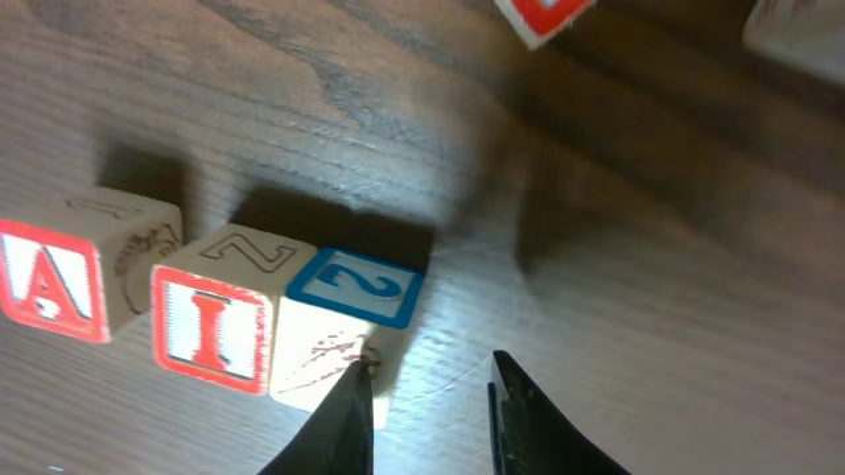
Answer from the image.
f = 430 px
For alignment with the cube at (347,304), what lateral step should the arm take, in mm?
16 mm to the left
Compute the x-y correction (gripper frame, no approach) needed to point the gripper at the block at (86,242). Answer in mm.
77 mm to the left, then 29 mm up
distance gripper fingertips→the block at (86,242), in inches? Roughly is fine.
3 in
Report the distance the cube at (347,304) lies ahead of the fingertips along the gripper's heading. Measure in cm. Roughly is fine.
1 cm
